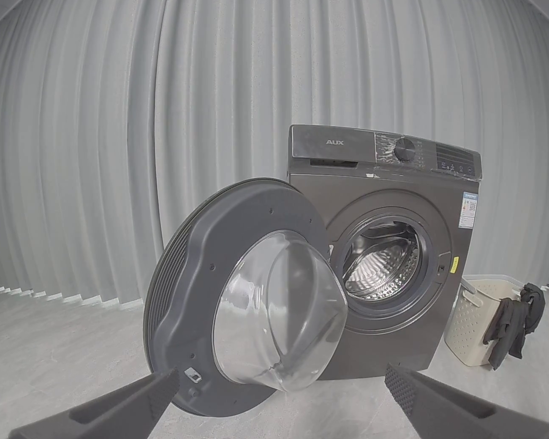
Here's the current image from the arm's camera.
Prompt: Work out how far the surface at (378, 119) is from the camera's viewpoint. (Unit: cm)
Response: 102 cm

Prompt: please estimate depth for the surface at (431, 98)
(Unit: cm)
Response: 96 cm

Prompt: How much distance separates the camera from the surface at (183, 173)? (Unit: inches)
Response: 42 in

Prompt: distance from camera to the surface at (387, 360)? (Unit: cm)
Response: 62 cm

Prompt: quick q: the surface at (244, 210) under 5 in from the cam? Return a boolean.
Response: false

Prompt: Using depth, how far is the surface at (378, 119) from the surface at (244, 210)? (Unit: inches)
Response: 41 in

